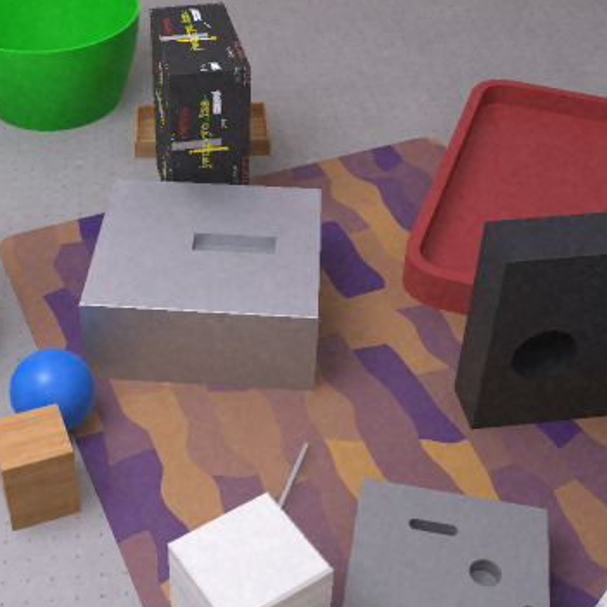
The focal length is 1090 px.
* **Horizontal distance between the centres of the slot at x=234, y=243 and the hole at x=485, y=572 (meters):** 0.216
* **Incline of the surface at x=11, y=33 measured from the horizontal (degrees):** 74
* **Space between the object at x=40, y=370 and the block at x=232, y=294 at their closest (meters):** 0.012
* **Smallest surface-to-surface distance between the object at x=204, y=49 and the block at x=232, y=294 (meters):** 0.011
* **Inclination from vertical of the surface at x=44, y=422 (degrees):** 90
